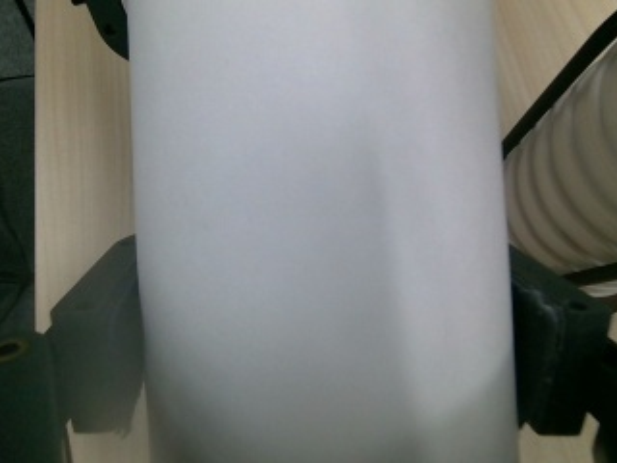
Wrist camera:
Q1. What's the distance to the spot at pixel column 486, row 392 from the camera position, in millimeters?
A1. 70 millimeters

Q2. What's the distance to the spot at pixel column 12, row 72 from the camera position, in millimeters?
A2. 996 millimeters

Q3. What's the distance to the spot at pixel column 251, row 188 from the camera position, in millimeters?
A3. 60 millimeters

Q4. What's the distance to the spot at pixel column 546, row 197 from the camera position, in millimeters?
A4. 177 millimeters

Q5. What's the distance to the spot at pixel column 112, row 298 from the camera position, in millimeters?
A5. 69 millimeters

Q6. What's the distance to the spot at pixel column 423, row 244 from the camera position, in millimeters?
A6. 63 millimeters

